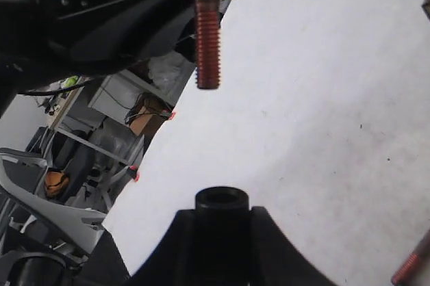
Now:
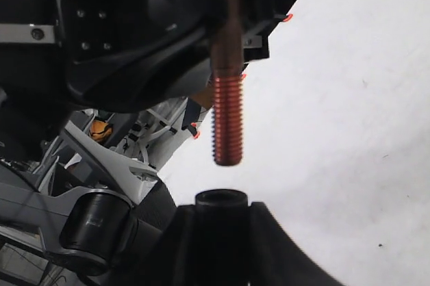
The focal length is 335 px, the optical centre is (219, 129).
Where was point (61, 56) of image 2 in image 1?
moved
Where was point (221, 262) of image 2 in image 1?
moved
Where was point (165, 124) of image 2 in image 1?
[124, 164]
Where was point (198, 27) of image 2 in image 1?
moved
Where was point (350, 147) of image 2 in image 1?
[255, 173]
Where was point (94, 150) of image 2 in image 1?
[41, 209]
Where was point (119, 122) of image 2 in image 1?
[76, 169]
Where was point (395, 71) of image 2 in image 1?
[285, 99]
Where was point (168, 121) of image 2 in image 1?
[127, 161]
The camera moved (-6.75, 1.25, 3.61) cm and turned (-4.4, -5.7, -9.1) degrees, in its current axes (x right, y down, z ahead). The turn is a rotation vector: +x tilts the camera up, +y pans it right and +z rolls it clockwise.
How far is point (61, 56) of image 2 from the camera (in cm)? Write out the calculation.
In image 1: it moved, so can't triangulate
Depth by eye: about 13.6 cm
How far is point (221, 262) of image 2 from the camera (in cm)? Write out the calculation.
In image 1: it moved, so can't triangulate
Depth by eye: about 10.1 cm
